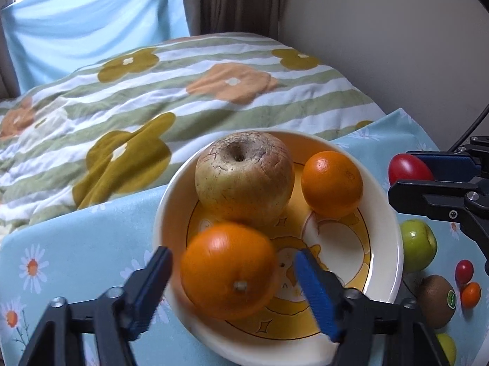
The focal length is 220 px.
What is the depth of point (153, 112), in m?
0.529
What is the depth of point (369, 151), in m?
0.243
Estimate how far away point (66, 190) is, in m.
0.400
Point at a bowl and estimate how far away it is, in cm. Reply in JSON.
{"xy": [173, 211], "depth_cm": 15.3}
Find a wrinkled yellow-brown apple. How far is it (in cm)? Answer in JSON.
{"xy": [243, 179], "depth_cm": 12.6}
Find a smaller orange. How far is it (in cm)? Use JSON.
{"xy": [332, 183], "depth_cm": 14.9}
